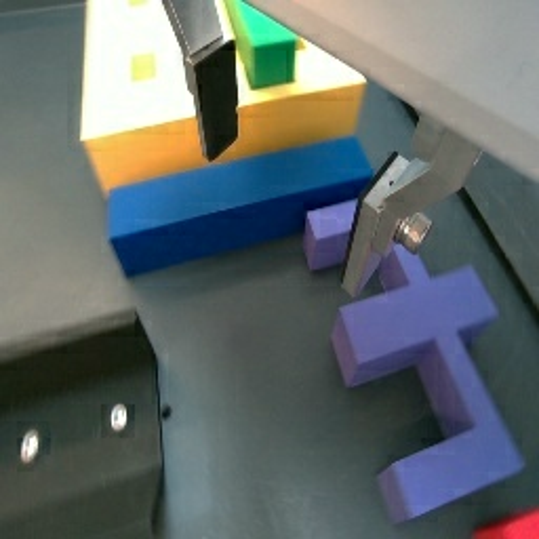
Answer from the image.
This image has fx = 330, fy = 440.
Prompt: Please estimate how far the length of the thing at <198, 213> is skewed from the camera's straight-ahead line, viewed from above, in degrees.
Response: 72

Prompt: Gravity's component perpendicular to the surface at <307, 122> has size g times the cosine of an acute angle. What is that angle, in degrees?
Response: 90

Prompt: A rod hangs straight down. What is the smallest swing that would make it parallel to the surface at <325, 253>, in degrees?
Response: 1

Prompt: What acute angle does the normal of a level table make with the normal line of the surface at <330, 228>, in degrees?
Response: 3

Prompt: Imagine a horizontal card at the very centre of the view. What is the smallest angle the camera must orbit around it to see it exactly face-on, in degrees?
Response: 35

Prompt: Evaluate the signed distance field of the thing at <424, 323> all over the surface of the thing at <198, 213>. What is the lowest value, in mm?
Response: 46

